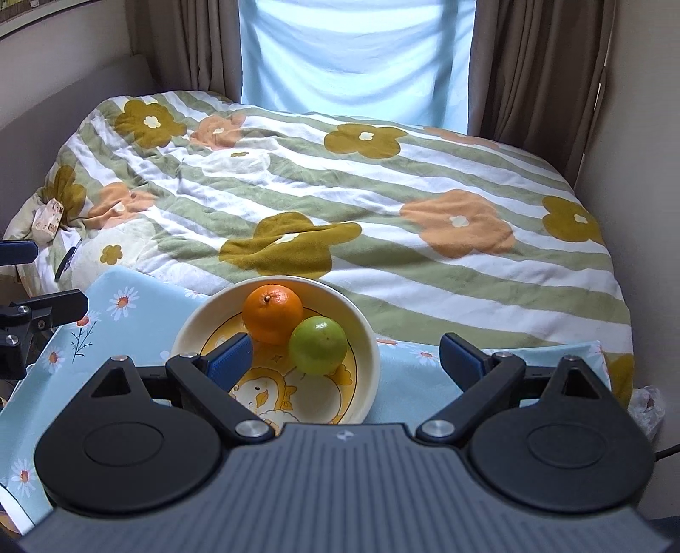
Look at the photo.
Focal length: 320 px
To reach the cream bowl at x=196, y=327, does the green fruit at x=318, y=346 need to go left or right, judging by the image?
left
Considering the location of the cream bowl at x=196, y=327, what displacement along the camera's left/right, up/down and forward/back would the orange at x=272, y=314 need to reach it?
3in left, then 1in down, then 0in forward
Does the green fruit at x=318, y=346 have a width smaller than 3in?
yes
